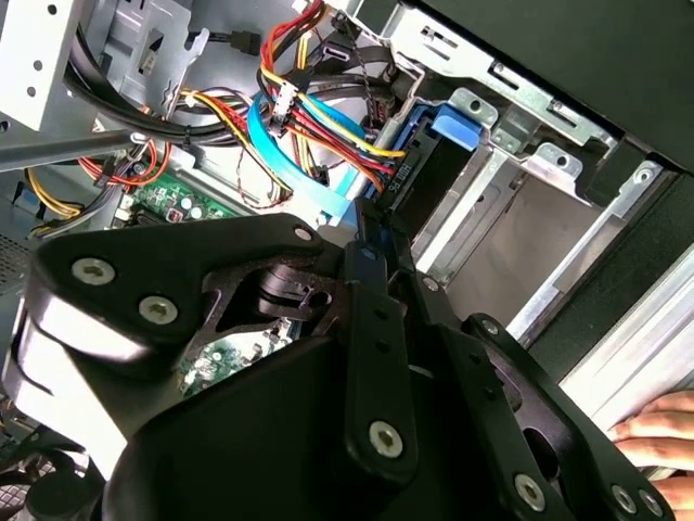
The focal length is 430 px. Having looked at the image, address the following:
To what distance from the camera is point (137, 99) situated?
0.832ft

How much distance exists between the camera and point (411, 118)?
15.8 centimetres

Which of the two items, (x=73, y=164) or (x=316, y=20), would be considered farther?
(x=73, y=164)

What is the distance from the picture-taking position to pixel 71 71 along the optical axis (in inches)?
7.75

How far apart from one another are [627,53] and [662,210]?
50 millimetres

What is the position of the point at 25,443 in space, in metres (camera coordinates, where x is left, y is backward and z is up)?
(0.243, -0.322, -0.140)

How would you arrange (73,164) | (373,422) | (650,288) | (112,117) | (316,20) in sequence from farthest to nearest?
(73,164), (112,117), (316,20), (650,288), (373,422)

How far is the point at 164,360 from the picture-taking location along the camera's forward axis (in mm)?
67

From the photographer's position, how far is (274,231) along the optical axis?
0.107 m

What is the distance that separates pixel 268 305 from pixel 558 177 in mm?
117

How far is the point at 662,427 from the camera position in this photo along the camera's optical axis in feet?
1.059

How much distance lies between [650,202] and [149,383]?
152 millimetres

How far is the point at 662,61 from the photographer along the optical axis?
0.402ft

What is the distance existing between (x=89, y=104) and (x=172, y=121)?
0.236 ft

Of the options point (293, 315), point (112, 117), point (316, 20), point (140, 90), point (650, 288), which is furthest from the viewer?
point (140, 90)

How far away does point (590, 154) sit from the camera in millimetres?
144

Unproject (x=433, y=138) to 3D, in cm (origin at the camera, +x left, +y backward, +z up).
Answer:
(-3.2, -15.5, 4.3)

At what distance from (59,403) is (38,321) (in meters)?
0.016

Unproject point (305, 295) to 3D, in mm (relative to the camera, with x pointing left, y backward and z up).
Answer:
(11, -114, -10)

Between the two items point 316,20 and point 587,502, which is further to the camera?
point 316,20

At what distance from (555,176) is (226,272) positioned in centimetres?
12.8

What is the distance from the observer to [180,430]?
0.060 m

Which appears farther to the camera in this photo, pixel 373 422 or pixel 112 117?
pixel 112 117
